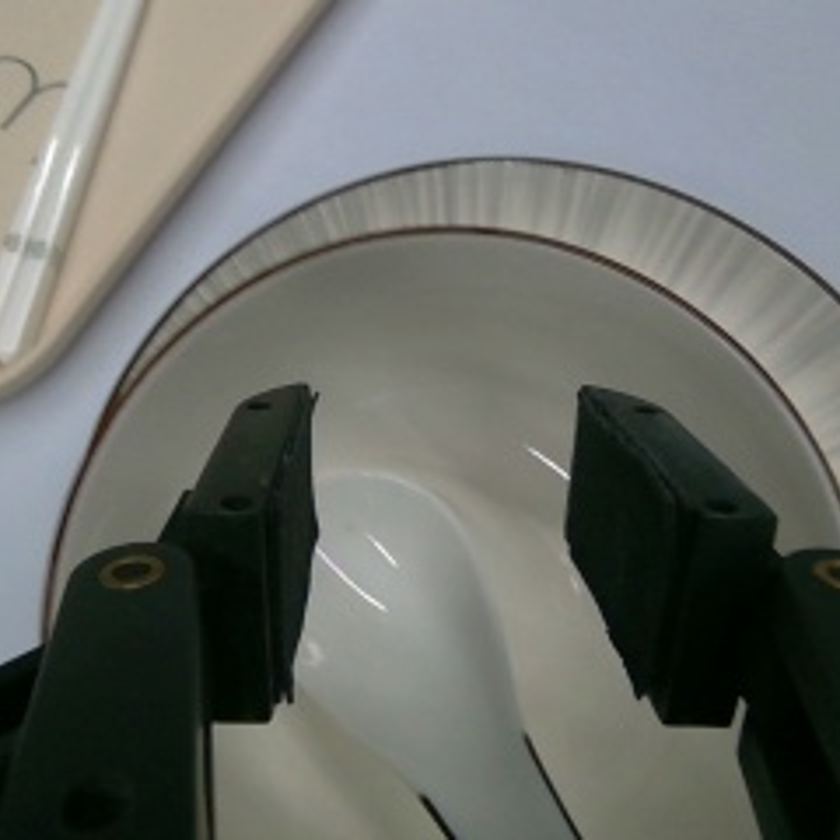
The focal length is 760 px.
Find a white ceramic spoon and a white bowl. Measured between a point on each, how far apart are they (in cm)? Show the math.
White ceramic spoon: pixel (400, 663), depth ≈ 17.1 cm
White bowl: pixel (474, 288), depth ≈ 18.3 cm
Gap across the image ≈ 8.8 cm
Depth gap = 18.3 - 17.1 = 1.2 cm
Straight-line distance = √(gap across the image² + depth gap²) = √(8.8² + 1.2²) = 8.9 cm
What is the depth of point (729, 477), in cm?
8.2
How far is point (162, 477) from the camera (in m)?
0.167
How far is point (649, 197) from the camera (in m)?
0.178
